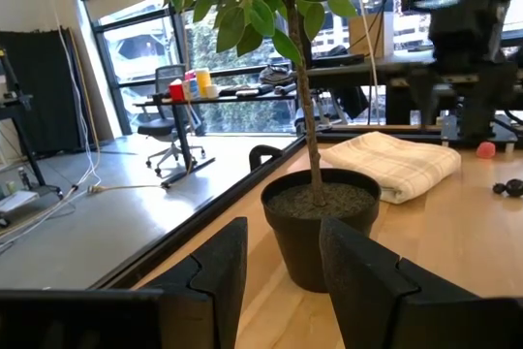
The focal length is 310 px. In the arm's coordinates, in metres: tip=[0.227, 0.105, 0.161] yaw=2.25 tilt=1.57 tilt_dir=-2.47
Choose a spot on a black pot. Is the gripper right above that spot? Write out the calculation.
Black pot: pixel (296, 232)
Going straight down, the gripper lands: below the image
Offset right in the image: about 0.015 m
Offset up in the image: about 0.155 m
Image right, in the arm's axes = (cos(yaw), sin(yaw)) = (cos(2.25), sin(2.25)) = (-0.628, 0.778)
Image up, in the arm's axes = (-sin(yaw), cos(yaw)) = (-0.778, -0.628)
Move = offset right * image right + offset up * image up = 0.015 * (-0.628, 0.778) + 0.155 * (-0.778, -0.628) = (-0.130, -0.086) m
Goal = tip + move = (0.227, 0.105) + (-0.130, -0.086) = (0.097, 0.019) m
Distance to move = sqrt((-0.130)^2 + (-0.086)^2) = 0.156 m
Lined up (within 0.02 m)? 0.156 >= 0.02, so no
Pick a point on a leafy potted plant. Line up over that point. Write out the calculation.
Leafy potted plant: pixel (316, 193)
Going straight down, the gripper lands: below the image
Offset right in the image: about 0.042 m
Offset up in the image: about 0.205 m
Image right, in the arm's axes = (cos(yaw), sin(yaw)) = (cos(2.25), sin(2.25)) = (-0.628, 0.778)
Image up, in the arm's axes = (-sin(yaw), cos(yaw)) = (-0.778, -0.628)
Move = offset right * image right + offset up * image up = 0.042 * (-0.628, 0.778) + 0.205 * (-0.778, -0.628) = (-0.186, -0.096) m
Goal = tip + move = (0.227, 0.105) + (-0.186, -0.096) = (0.041, 0.009) m
Distance to move = sqrt((-0.186)^2 + (-0.096)^2) = 0.209 m
Lined up before the move (within 0.02 m)? 0.209 >= 0.02, so no
